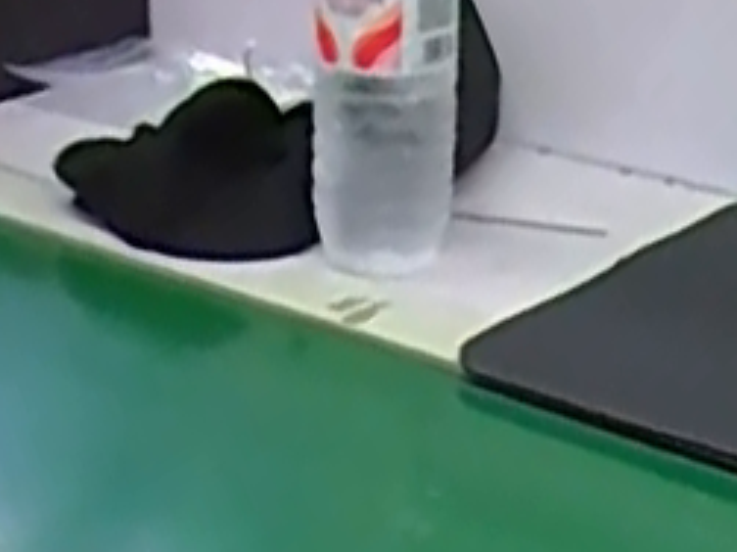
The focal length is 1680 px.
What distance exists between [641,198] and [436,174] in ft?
0.761

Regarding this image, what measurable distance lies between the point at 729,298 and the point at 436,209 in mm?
190

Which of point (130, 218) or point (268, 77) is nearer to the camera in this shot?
point (130, 218)

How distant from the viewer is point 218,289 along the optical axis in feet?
2.954

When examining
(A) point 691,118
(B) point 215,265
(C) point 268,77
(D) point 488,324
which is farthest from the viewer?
(A) point 691,118

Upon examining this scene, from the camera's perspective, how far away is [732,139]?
118.2cm

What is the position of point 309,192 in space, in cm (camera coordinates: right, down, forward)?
(-3.1, -4.5, 90.8)

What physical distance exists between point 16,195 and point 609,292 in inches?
13.77

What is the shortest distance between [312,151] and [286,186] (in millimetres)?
25

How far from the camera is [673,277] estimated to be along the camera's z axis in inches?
36.60

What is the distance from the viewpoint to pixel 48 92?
1181 mm

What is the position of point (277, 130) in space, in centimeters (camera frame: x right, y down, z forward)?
(-5.1, -8.2, 95.7)

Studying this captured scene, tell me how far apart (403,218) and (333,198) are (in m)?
0.043

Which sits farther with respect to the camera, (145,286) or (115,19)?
(115,19)

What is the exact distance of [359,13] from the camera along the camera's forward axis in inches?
33.39

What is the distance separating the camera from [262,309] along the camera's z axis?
904mm

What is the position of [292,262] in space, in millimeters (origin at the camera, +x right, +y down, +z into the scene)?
(-41, -7, 904)

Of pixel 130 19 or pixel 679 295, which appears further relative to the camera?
pixel 130 19

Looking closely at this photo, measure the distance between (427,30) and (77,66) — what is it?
1.421 feet

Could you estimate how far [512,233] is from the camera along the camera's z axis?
0.964 meters

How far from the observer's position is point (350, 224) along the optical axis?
35.35 inches

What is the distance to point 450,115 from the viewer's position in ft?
2.899

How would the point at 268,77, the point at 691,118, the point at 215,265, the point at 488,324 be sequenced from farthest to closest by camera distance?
the point at 691,118
the point at 268,77
the point at 215,265
the point at 488,324
